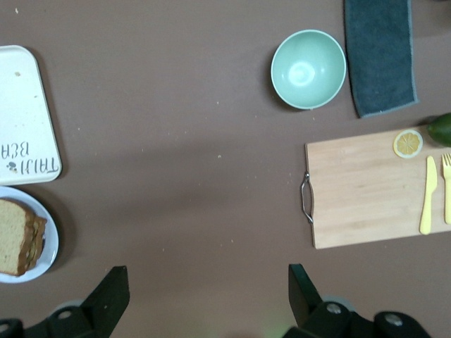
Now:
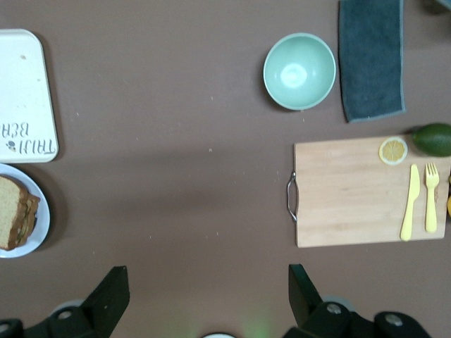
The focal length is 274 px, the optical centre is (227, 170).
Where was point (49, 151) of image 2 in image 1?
[52, 170]
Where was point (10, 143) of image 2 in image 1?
[10, 164]
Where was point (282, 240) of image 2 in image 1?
[299, 243]
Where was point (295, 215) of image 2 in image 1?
[311, 217]
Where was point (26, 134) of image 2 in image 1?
[26, 153]
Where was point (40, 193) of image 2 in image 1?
[46, 214]
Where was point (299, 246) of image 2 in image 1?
[317, 247]
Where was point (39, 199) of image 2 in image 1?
[45, 220]
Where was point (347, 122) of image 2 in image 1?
[358, 117]
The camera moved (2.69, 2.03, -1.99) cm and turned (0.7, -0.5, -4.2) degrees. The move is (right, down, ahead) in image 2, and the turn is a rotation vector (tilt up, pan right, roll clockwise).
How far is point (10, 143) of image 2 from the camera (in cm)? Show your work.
In image 1: (10, 164)
Lens distortion: small
Without the rotation = (10, 164) rotated by (-0.7, 0.5, 4.2) degrees = (15, 152)
Disparity in y = 152 - 143 = 9 px, too small to triangulate
Depth by eye ≈ 59.1 cm
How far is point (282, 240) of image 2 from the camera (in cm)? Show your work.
In image 1: (299, 243)
Lens distortion: small
Without the rotation = (299, 243) rotated by (-0.7, 0.5, 4.2) degrees = (296, 252)
Disparity in x = 296 - 282 = 14 px
Pixels from centre = 296 - 227 = 69 px
Depth = (focal length · move right - pixels from centre · move ahead) / disparity = (274 · 2.69 - 69 · (-1.99)) / 14 = (737.06 - (-137.31)) / 14 = 874.37 / 14 = 62.5 cm
